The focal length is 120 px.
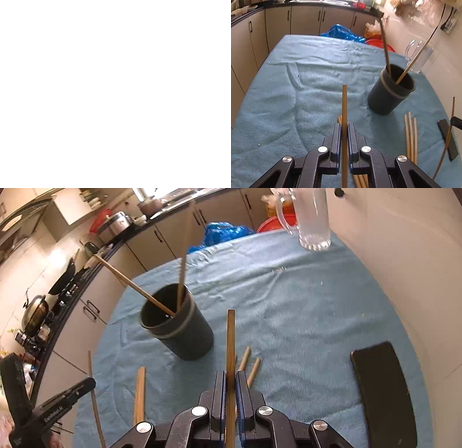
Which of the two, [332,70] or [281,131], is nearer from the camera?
[281,131]

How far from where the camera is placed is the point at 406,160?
2.37 inches

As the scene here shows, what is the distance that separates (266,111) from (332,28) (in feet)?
2.768

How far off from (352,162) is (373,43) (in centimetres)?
97.7

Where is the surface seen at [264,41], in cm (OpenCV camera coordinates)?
(-105.6, -68.6, 109.9)

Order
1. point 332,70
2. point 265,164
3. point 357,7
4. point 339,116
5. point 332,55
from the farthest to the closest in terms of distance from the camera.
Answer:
point 357,7, point 332,55, point 332,70, point 339,116, point 265,164

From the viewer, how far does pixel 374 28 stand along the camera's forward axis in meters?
1.042

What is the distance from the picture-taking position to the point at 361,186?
0.508ft

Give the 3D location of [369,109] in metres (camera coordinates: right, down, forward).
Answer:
(0.055, 0.037, 0.274)

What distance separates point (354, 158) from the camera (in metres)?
0.070

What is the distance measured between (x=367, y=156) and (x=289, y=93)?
232mm

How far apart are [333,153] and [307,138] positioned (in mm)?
139

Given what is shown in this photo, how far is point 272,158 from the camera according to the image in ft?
0.483

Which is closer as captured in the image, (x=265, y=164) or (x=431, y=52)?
(x=265, y=164)

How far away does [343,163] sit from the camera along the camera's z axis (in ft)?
0.358

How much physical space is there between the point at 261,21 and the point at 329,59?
127.0cm

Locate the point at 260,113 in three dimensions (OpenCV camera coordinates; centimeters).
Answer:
(-18.0, 4.0, 19.1)

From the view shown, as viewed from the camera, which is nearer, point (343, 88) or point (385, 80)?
point (343, 88)

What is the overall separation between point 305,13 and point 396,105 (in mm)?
1352

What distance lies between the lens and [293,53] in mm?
345

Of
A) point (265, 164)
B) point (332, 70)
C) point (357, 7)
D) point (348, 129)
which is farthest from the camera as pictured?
point (357, 7)

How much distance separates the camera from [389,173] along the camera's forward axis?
0.060m

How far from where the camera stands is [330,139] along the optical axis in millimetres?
93
